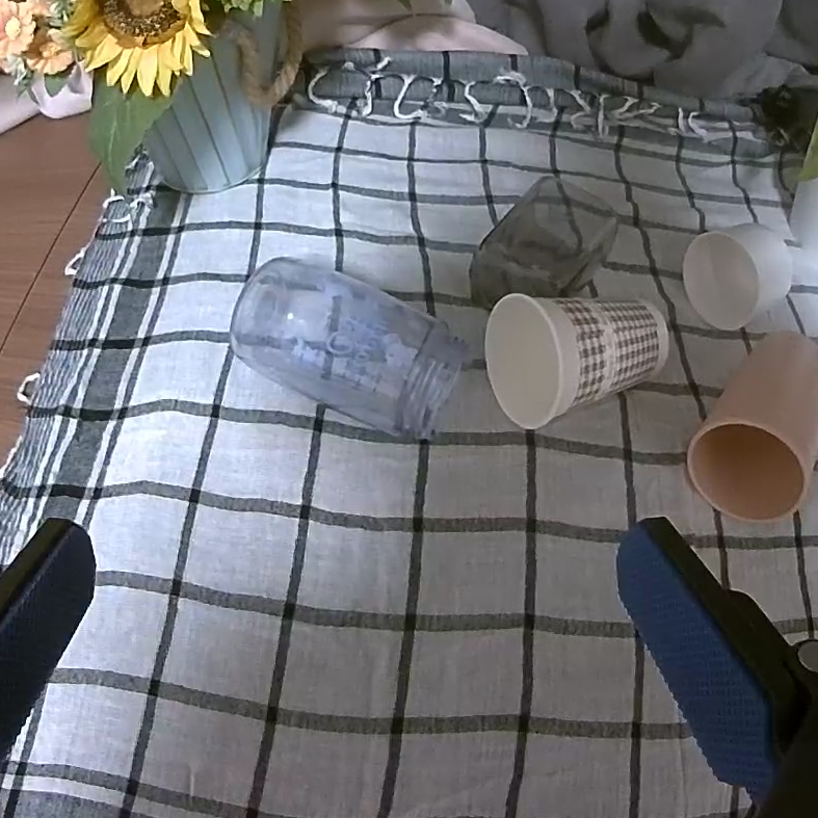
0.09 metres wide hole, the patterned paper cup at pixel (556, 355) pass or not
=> yes
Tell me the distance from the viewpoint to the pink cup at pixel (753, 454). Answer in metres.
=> 0.332
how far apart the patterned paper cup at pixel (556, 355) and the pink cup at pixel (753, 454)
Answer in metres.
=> 0.156
